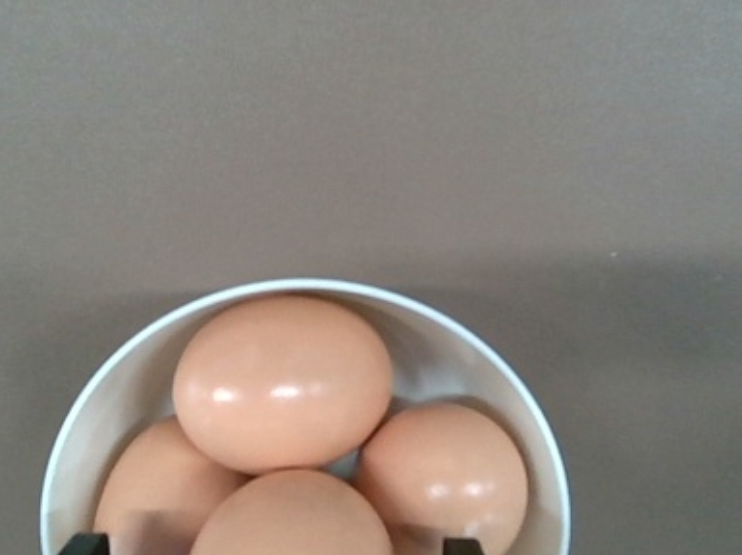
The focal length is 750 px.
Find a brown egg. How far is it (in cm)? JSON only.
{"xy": [284, 380], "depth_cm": 16.1}
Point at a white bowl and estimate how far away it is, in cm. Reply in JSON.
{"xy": [444, 361], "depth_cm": 18.8}
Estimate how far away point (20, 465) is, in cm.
21.3
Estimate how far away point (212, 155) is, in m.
0.197
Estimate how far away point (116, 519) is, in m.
0.170
